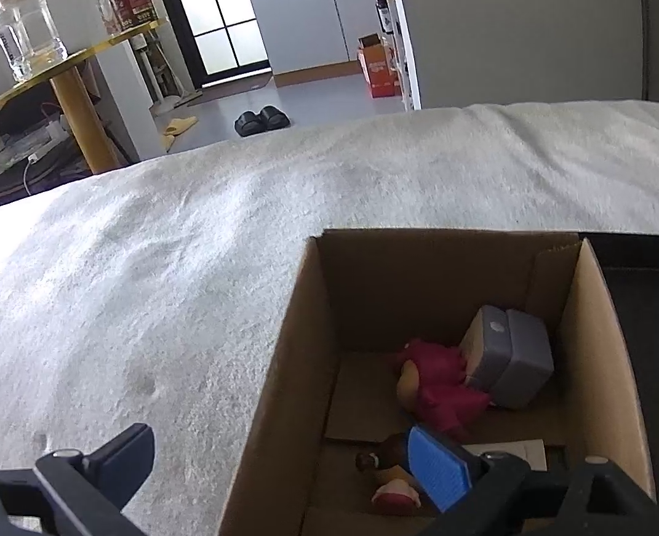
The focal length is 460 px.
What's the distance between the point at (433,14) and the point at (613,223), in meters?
1.206 m
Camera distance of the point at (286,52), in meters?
2.515 m
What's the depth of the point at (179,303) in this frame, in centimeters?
39.0 cm
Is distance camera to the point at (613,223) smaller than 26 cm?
No
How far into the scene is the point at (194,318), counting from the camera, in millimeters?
366 mm
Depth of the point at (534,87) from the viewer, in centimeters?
139.7 cm
